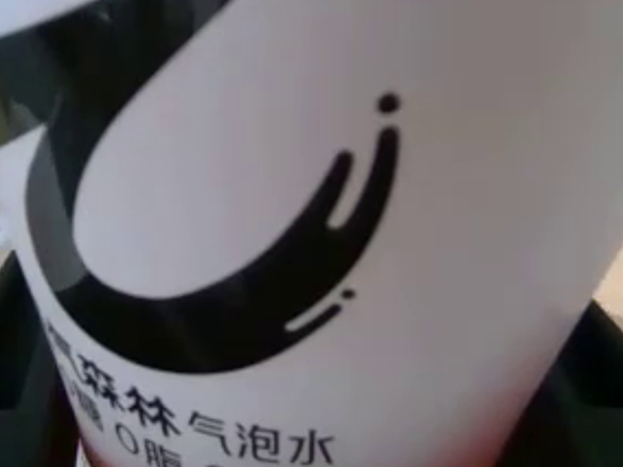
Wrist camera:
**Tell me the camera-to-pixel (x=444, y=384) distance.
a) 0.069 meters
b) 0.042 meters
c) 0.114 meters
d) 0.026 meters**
a)

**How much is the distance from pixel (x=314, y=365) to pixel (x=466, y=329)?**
0.014 meters

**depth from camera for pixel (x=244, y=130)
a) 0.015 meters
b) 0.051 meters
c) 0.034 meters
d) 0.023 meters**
b)

